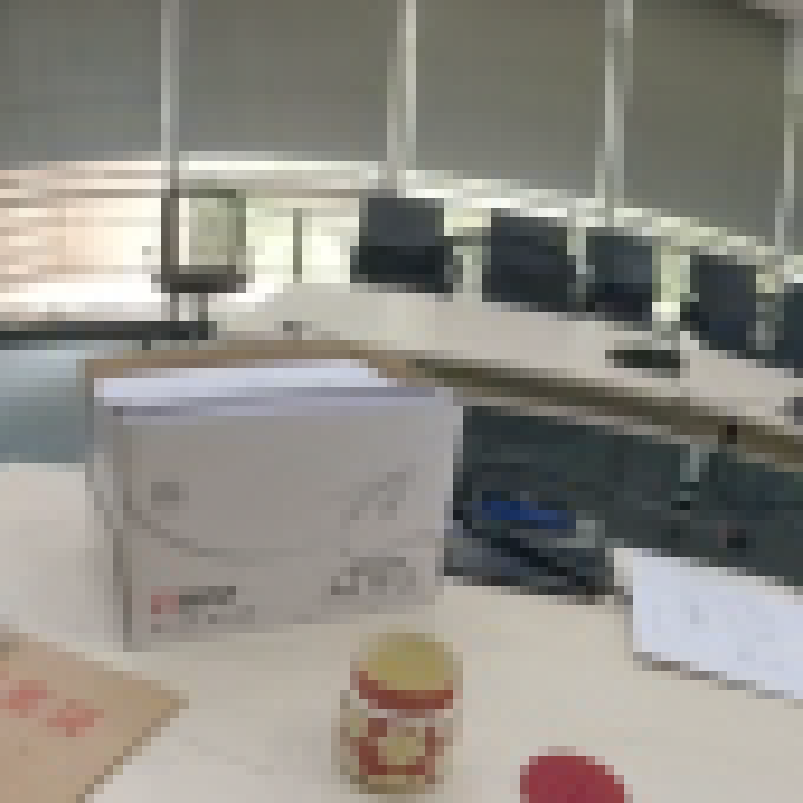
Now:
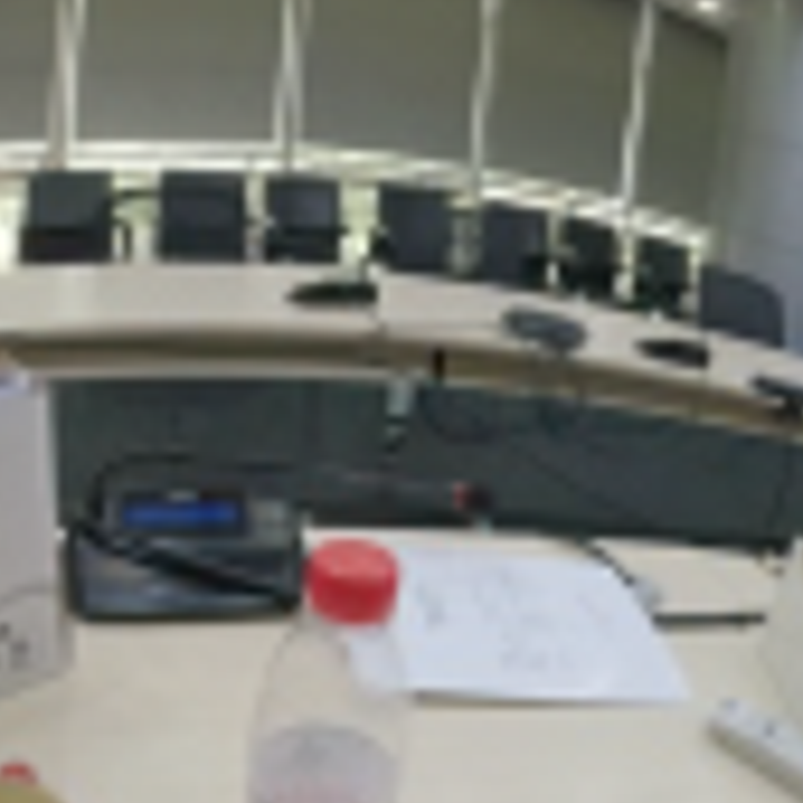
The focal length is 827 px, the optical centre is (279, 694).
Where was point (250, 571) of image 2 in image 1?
[572, 563]
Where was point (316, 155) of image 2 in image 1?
[634, 216]
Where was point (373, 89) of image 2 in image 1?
[687, 158]
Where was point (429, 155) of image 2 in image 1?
[739, 230]
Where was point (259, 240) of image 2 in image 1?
[580, 293]
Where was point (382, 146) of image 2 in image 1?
[696, 215]
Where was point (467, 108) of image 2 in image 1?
[773, 188]
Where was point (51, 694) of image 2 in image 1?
[421, 614]
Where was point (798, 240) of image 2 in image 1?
out of view
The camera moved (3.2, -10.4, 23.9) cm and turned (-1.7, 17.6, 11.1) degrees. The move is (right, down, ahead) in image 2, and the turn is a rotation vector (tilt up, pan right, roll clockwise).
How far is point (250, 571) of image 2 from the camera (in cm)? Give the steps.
Match in image 1: (572, 563)
Lens distortion: too large to triangulate
Estimated depth: about 67.7 cm
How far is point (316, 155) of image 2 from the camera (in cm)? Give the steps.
Match in image 1: (634, 216)
Lens distortion: too large to triangulate
Estimated depth: about 430.4 cm
